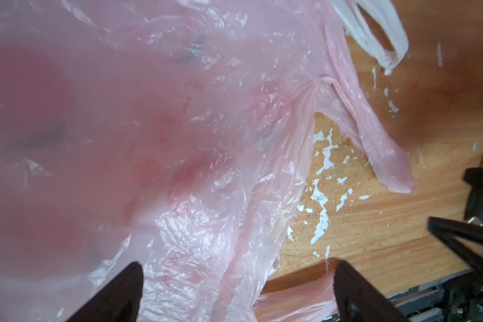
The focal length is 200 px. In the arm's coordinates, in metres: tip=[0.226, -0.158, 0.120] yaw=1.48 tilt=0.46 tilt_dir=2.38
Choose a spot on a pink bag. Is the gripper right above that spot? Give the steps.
Pink bag: pixel (133, 102)
Going straight down, the gripper lands at: (207, 203)
Error right in the image ≈ -0.058 m
Error up in the image ≈ 0.084 m
Image right, in the arm's axes = (cos(yaw), sin(yaw)) = (cos(1.48), sin(1.48)) = (0.091, 0.996)
Image up, in the arm's axes = (-sin(yaw), cos(yaw)) = (-0.996, 0.091)
Move = error right · image right + error up · image up = -0.058 · (0.091, 0.996) + 0.084 · (-0.996, 0.091) = (-0.089, -0.050) m
Goal = tip + move = (0.226, -0.158) + (-0.089, -0.050) = (0.137, -0.208) m
Length of the move = √((-0.089)² + (-0.050)²) = 0.102 m
Lined up (within 0.02 m)? 0.102 ≥ 0.02, so no
